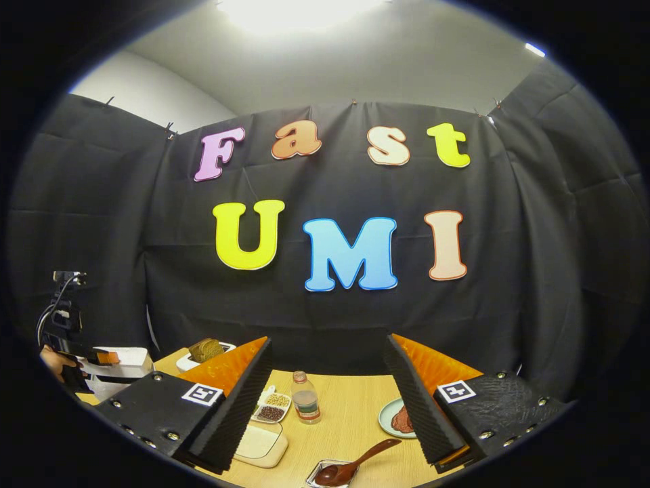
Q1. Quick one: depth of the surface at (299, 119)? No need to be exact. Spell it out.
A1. Ninety centimetres

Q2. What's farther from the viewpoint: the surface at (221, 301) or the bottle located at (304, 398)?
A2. The surface at (221, 301)

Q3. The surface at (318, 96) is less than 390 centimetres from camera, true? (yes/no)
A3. Yes

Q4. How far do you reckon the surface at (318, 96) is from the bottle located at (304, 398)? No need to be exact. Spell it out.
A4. Two hundred sixty-five centimetres

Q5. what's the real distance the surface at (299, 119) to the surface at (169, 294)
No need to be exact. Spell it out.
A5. One hundred thirteen centimetres

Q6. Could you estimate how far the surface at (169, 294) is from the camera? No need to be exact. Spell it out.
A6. Eighty-one centimetres

